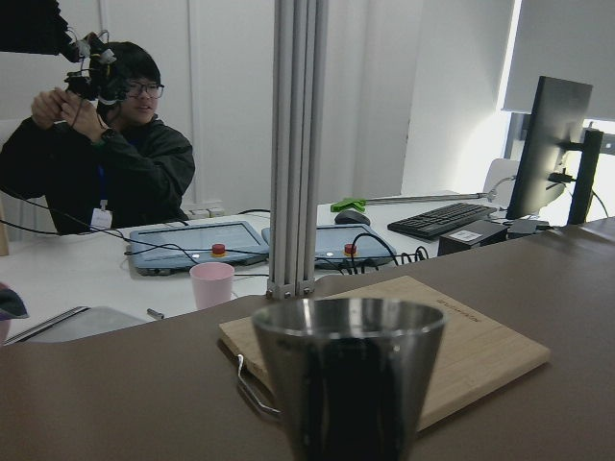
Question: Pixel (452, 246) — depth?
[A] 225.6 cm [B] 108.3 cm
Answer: B

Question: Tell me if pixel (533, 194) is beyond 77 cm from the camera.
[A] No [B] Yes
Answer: B

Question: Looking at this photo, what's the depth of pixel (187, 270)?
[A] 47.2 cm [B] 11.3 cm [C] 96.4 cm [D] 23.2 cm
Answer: C

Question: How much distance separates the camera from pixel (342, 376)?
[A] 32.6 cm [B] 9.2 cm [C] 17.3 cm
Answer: B

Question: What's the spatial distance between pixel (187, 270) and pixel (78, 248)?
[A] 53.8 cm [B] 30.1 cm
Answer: B

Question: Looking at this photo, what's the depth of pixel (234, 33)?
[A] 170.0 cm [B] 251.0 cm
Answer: B

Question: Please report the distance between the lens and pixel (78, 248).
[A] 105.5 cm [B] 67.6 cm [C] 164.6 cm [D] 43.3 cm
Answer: A

